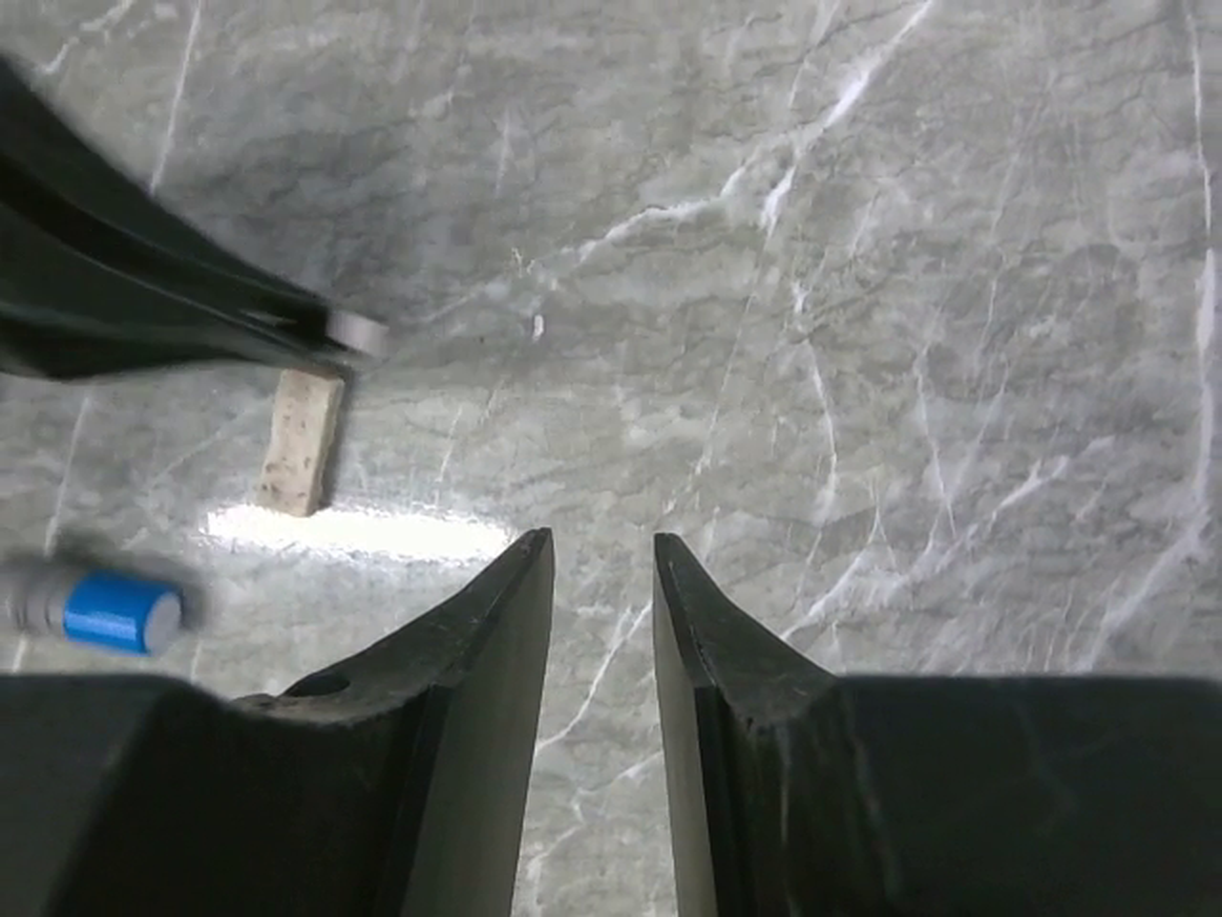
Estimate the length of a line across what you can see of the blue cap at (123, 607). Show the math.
Physical size ≈ 2.6 cm
Edges: (116, 648), (129, 578)
Size in the image = √((129 − 116)² + (648 − 578)²) = 71 px
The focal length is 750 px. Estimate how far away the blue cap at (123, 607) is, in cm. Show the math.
Distance from the camera = focal length × physical size / size in the image = 750 × 2.6 / 71 = 27.5 cm
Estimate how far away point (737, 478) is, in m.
0.269
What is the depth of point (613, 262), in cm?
26.3
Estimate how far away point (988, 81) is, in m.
0.239
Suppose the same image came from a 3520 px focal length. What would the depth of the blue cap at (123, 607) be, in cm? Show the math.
Distance from the camera = focal length × physical size / size in the image = 3520 × 2.6 / 71 = 128.9 cm
